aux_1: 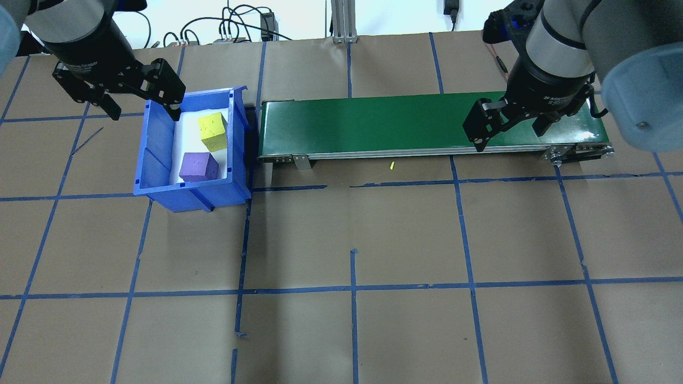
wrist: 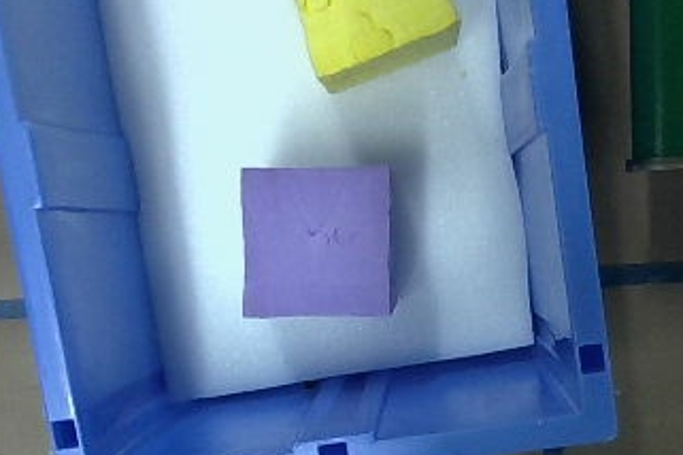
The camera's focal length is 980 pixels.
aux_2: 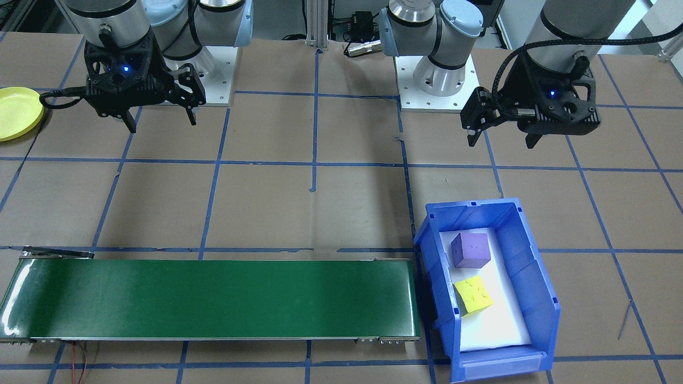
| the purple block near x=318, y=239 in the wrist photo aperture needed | 6 centimeters |
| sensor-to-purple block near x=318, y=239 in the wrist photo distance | 39 centimeters |
